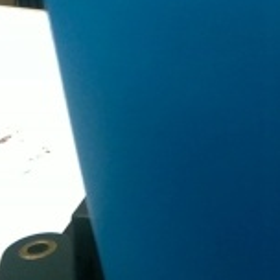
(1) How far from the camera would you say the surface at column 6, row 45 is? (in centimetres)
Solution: 46.4
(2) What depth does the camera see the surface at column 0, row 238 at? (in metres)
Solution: 0.172
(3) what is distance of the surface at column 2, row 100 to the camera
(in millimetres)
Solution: 311
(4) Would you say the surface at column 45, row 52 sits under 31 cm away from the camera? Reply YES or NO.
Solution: NO
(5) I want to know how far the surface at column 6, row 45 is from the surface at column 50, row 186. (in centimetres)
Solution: 30.5
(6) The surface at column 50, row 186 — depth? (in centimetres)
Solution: 20.1
